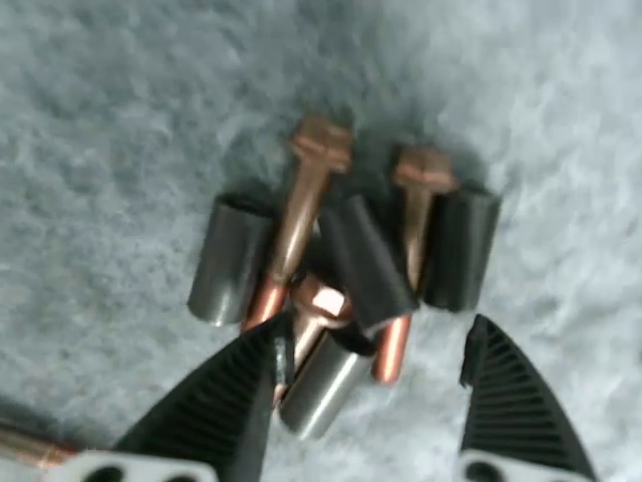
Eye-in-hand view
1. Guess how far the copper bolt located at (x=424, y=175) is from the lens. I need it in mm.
The camera is 126 mm from the copper bolt located at (x=424, y=175).
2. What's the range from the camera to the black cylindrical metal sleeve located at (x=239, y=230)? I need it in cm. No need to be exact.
Looks like 13 cm.
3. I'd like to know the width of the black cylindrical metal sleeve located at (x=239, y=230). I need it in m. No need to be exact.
Probably around 0.02 m.
